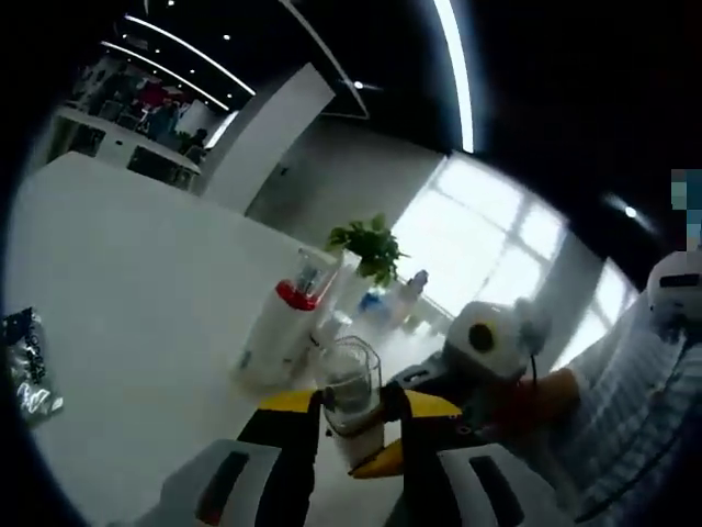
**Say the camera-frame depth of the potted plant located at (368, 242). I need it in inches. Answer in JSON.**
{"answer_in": 41.9}

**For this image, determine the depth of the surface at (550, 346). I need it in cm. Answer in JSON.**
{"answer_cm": 171.9}

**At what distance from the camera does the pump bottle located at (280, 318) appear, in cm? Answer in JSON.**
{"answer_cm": 21.5}

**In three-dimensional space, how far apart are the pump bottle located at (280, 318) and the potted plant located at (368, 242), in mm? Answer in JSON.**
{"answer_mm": 887}

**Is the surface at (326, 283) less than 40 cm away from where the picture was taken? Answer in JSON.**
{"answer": true}

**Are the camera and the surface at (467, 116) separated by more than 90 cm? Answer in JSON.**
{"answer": true}

